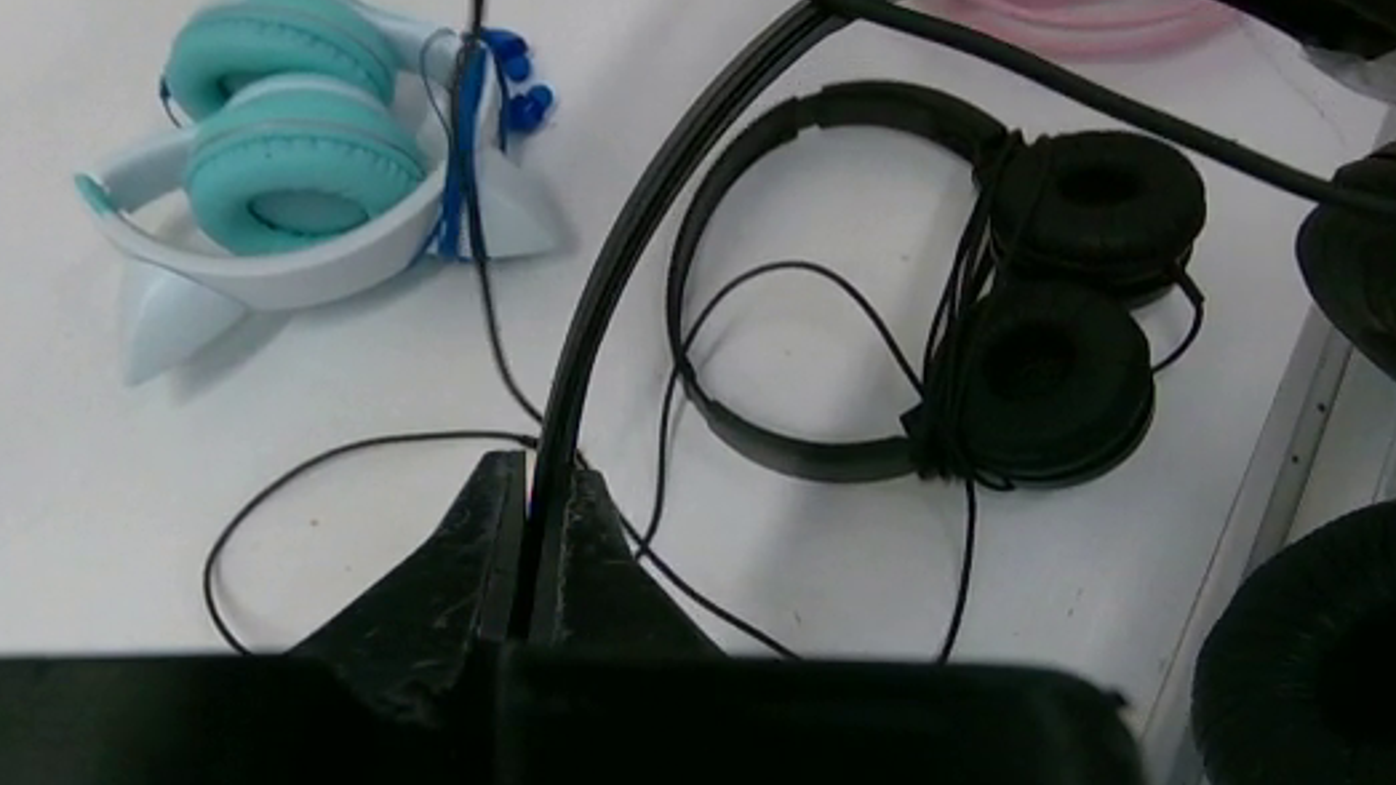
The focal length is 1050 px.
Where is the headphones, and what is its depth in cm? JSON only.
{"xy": [324, 190], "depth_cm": 37.5}
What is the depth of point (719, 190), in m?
0.42
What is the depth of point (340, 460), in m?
0.40
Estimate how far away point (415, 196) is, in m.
0.39
